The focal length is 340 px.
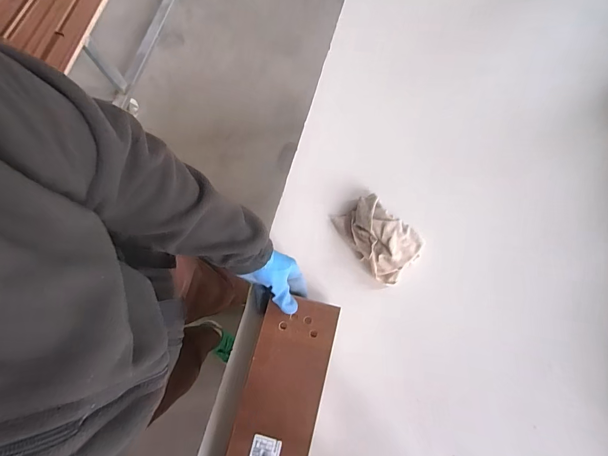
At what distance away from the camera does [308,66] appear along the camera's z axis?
174.2cm

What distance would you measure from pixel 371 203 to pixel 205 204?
301 millimetres

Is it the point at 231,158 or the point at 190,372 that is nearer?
the point at 190,372

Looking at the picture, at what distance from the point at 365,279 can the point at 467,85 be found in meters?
0.522

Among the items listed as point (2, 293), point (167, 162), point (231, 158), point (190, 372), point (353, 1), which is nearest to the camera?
point (2, 293)

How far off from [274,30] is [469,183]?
1.578 m

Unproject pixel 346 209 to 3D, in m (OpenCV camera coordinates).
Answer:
(0.078, -0.033, 0.620)

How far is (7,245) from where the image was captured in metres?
0.183

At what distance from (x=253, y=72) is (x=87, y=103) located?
1643 mm

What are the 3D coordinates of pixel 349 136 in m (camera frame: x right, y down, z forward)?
(0.101, -0.203, 0.762)

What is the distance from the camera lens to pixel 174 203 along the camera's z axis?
15.68 inches

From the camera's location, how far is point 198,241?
0.434 meters

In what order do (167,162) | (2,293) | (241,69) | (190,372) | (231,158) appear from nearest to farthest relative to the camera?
(2,293) → (167,162) → (190,372) → (231,158) → (241,69)

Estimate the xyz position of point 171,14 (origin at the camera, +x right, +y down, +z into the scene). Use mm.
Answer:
(-692, -1119, 1793)

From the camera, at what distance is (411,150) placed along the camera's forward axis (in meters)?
0.778

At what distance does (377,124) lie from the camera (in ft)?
2.575

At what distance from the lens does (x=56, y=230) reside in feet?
0.695

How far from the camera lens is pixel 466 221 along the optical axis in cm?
71.1

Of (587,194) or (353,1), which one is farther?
(353,1)

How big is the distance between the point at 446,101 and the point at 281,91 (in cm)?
109.9

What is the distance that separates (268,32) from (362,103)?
1386mm

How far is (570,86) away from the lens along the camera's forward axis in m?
0.698

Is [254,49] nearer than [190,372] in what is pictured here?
No
